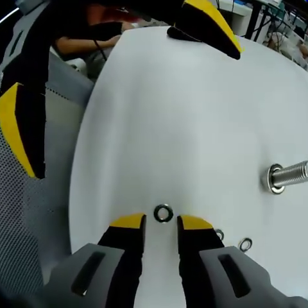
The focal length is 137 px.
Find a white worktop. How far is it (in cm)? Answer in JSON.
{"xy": [157, 115], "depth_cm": 15.6}
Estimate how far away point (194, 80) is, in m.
0.168
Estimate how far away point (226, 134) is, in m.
0.142
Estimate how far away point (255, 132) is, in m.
0.139
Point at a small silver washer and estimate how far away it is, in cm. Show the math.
Location: (163, 213)
Opposite edges: (153, 213), (173, 213)
Size in the image = 173 - 153 = 20 px
Physical size ~ 1.9 cm
Depth = focal length * physical size / size in the image = 137 * 1.9 / 20 = 13.0 cm
